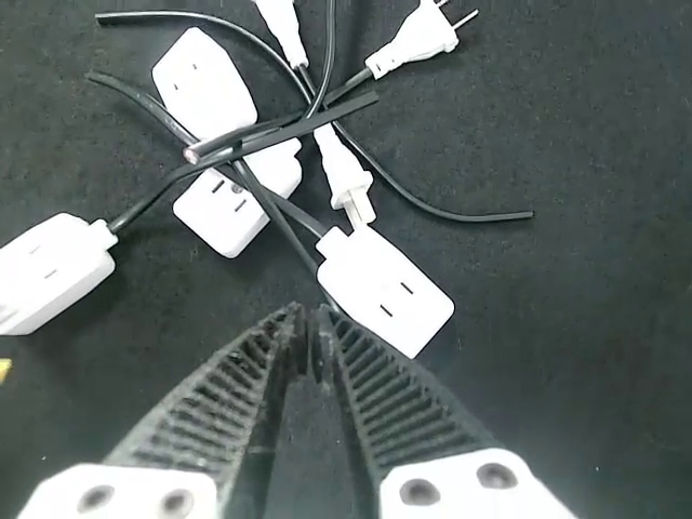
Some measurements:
depth to the loose plug at [344, 174]: 19.4 centimeters
the surface at [486, 148] depth (from camera): 21.5 centimeters
depth to the surface at [38, 443]: 19.8 centimeters
the surface at [551, 481] distance from viewpoint: 19.4 centimeters
camera depth of the surface at [190, 106]: 19.0 centimeters
closer one (the surface at [157, 483], the surface at [537, 195]): the surface at [157, 483]
the surface at [196, 314] z distance from camera: 20.6 centimeters
the surface at [38, 443]–the loose plug at [344, 174] distance: 16.4 centimeters
